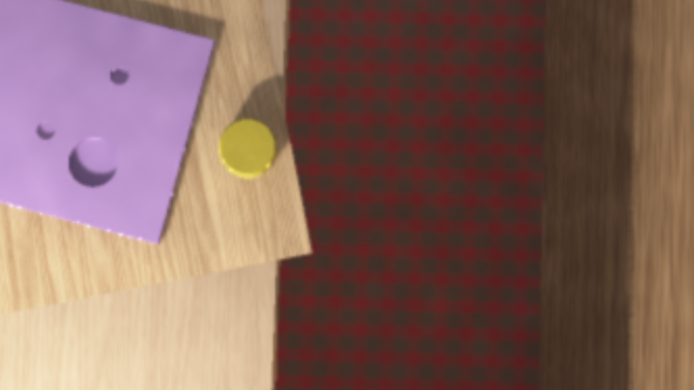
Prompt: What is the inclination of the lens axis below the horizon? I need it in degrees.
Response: 85

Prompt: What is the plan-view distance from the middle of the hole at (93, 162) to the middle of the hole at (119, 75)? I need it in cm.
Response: 6.7

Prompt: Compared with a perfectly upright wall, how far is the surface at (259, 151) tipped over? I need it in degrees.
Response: 89

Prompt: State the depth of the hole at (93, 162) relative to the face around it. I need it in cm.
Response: 0.7

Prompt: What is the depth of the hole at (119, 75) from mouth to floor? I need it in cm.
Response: 0.6

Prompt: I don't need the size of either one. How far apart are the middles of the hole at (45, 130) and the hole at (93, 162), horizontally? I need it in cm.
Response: 4.2

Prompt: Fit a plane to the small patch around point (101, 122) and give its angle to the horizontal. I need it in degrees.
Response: 0

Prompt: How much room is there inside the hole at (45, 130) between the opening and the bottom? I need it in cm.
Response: 0.4

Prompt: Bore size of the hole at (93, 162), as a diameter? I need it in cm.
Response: 3.6

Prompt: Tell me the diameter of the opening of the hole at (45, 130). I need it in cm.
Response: 1.4

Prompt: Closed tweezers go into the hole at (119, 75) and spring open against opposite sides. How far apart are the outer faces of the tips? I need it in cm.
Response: 1.4

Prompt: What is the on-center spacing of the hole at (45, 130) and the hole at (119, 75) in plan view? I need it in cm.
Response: 6.7

